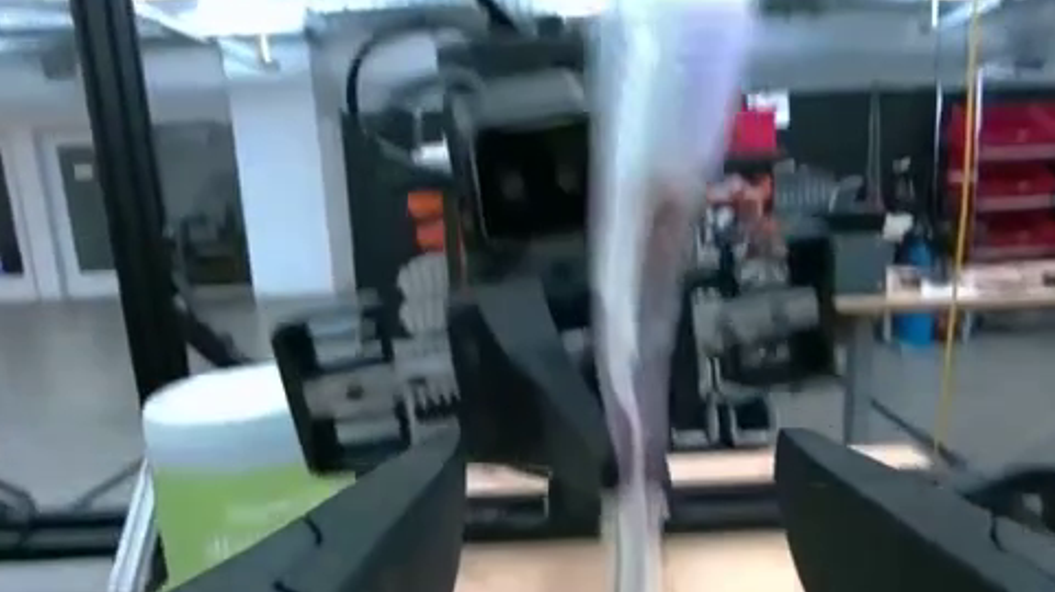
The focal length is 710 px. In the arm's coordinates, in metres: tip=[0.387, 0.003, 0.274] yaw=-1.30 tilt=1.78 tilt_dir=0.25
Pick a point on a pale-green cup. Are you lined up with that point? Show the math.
Pale-green cup: pixel (240, 487)
Where the gripper would land if it went straight down: below the image
Offset right in the image ≈ -0.175 m
Offset up in the image ≈ 0.241 m
Image right, in the arm's axes = (cos(yaw), sin(yaw)) = (cos(-1.30), sin(-1.30)) = (0.267, -0.964)
Image up, in the arm's axes = (-sin(yaw), cos(yaw)) = (0.964, 0.267)
Move = offset right · image right + offset up · image up = -0.175 · (0.267, -0.964) + 0.241 · (0.964, 0.267) = (0.186, 0.233) m
New position = tip + move = (0.387, 0.003) + (0.186, 0.233) = (0.573, 0.236) m
Distance to move = √(0.186² + 0.233²) = 0.298 m
Lined up (within 0.02 m)? 0.298 ≥ 0.02, so no
